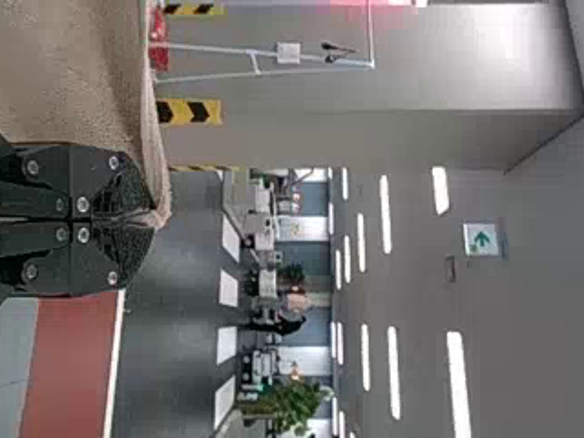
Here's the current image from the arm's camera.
Relative to the camera, the point at x=566, y=276 sits at a depth of 2.19 metres.
From the viewpoint of this photo, the point at x=208, y=126 is 2.19 metres away.
The point at x=336, y=143 is at a depth of 2.40 metres.
The distance from the camera to the point at x=524, y=351 is 2.59 metres.
The distance between the lens and the point at x=298, y=218 is 13.40 metres.
